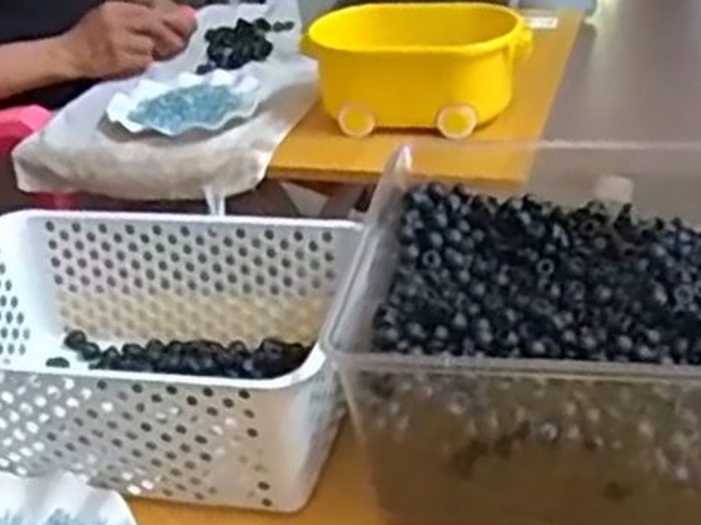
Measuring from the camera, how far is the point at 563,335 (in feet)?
2.298

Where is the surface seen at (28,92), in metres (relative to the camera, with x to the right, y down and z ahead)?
(-0.416, -0.221, 1.394)

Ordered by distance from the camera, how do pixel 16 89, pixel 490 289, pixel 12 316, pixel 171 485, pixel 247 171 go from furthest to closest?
pixel 16 89, pixel 247 171, pixel 12 316, pixel 490 289, pixel 171 485

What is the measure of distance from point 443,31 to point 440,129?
11.3cm

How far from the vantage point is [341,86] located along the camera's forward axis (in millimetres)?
1204

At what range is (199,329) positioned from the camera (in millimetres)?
846

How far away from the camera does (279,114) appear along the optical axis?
1.255m

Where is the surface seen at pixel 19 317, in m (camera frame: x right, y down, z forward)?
(-0.261, 0.044, 0.849)

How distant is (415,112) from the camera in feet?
3.876

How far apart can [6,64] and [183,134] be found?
13.25 inches

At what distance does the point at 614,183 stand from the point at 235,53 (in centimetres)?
78.0

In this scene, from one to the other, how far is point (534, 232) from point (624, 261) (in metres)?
0.071

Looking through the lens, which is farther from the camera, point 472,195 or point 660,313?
point 472,195

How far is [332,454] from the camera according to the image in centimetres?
72.3

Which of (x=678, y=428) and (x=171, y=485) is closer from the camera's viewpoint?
(x=678, y=428)

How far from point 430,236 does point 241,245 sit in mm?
143

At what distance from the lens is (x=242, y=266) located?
0.820 m

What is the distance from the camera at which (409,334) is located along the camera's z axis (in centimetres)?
69.1

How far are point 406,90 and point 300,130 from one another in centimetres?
13.5

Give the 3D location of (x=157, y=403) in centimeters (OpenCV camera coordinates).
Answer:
(-11.6, 8.4, 64.5)

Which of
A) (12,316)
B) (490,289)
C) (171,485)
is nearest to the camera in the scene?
(171,485)

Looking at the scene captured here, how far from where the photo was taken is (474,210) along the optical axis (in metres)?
0.805

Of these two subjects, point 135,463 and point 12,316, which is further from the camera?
point 12,316
